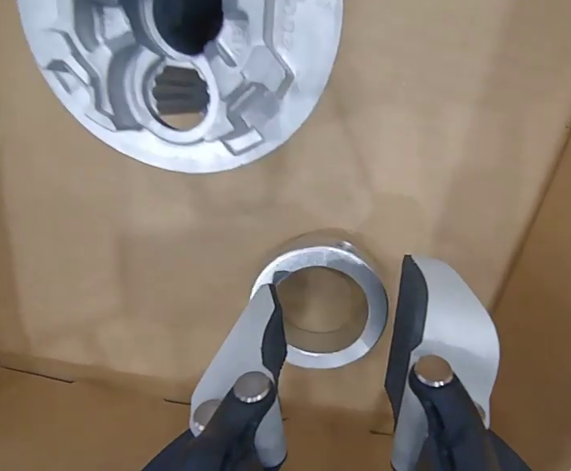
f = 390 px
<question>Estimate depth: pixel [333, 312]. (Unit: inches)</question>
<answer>6.3 inches</answer>
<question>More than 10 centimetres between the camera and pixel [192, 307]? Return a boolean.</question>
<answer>true</answer>
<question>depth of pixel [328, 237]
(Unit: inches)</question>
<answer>6.0 inches</answer>
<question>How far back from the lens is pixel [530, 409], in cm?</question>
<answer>11.8 centimetres</answer>
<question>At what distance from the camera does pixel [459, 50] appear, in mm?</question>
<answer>123 millimetres</answer>
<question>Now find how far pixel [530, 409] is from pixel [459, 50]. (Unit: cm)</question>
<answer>12.6 centimetres</answer>
